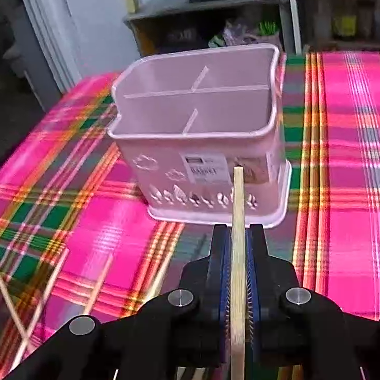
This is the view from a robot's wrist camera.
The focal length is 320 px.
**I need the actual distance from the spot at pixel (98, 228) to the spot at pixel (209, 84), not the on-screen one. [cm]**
about 19.9 cm

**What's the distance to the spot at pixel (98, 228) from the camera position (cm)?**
about 35.3 cm

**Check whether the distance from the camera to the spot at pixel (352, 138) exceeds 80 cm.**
no

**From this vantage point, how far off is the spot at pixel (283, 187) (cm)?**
about 31.1 cm

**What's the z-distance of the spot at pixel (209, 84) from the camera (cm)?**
about 29.4 cm

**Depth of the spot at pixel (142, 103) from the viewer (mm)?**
about 291 mm

